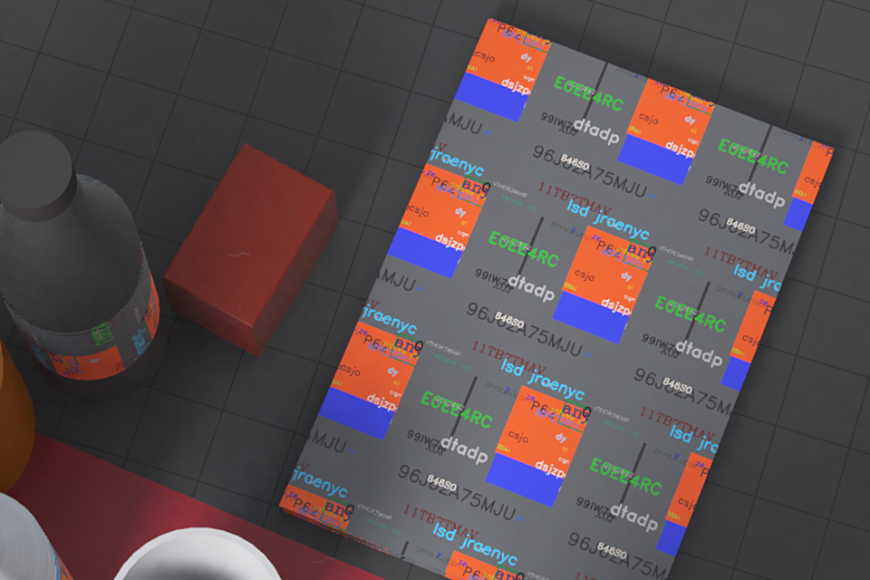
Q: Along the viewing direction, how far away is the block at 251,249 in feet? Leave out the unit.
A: 4.1
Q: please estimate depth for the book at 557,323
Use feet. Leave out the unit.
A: 4.3
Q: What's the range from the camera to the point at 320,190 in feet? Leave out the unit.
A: 4.2
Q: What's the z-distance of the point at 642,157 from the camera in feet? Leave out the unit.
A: 4.3
